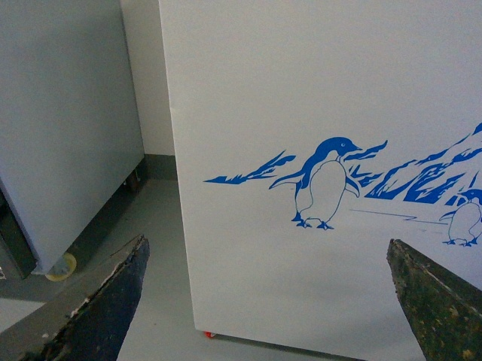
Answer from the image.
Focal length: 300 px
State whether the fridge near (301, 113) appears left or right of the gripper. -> right
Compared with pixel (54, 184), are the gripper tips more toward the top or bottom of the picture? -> bottom
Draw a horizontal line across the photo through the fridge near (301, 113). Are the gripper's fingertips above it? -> no
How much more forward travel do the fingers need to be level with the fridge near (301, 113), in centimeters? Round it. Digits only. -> 24
